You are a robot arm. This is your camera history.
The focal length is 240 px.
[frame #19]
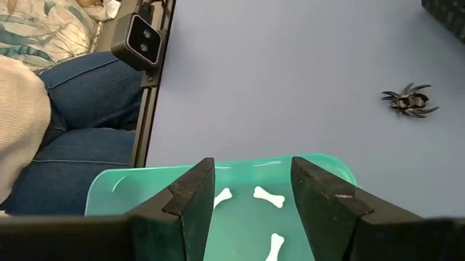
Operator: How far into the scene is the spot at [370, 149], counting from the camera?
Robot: about 175 millimeters
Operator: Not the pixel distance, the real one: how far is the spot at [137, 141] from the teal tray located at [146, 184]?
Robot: about 70 millimeters
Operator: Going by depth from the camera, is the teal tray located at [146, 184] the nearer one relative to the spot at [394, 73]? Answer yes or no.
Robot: no
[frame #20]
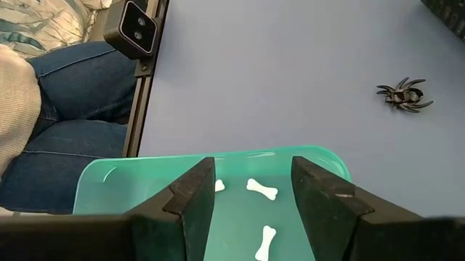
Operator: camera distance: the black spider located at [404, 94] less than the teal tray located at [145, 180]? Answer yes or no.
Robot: yes
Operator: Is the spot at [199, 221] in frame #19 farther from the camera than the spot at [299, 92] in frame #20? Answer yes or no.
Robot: no
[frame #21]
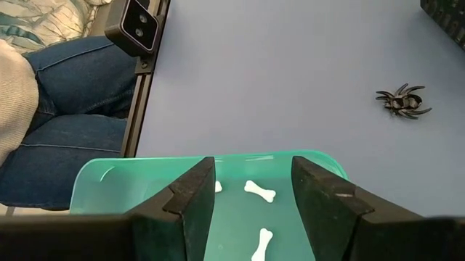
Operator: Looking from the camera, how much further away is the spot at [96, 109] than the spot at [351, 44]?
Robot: about 255 millimeters
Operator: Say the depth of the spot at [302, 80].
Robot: about 210 millimeters
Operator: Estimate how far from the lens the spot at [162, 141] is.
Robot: about 245 millimeters
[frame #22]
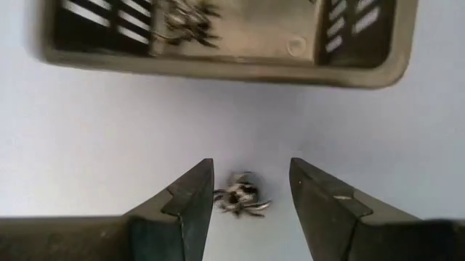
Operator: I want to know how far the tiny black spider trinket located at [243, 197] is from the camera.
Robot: about 122 millimeters
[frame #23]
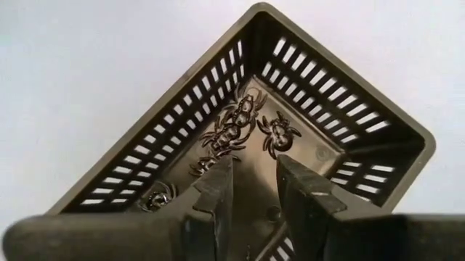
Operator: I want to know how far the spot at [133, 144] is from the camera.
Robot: about 111 millimeters
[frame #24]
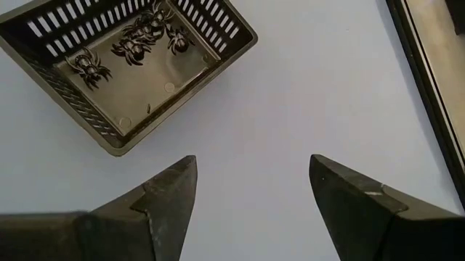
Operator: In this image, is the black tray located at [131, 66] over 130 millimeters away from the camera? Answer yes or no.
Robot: yes
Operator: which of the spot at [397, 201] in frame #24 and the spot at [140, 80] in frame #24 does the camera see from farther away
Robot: the spot at [140, 80] in frame #24
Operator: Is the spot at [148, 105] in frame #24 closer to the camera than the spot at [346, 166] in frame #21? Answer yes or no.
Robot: no
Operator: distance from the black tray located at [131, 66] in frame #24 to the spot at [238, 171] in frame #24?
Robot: about 144 millimeters
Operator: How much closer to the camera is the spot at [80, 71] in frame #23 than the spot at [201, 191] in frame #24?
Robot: 56 millimeters
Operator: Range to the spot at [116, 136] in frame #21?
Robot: about 396 millimeters
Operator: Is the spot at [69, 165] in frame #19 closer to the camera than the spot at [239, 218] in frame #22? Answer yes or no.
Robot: no
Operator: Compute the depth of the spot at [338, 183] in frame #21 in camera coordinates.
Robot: about 76 millimeters
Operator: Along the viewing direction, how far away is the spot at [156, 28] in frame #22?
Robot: about 125 millimeters
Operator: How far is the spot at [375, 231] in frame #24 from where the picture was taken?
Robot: about 65 millimeters
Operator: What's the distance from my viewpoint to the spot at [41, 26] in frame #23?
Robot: about 175 millimeters
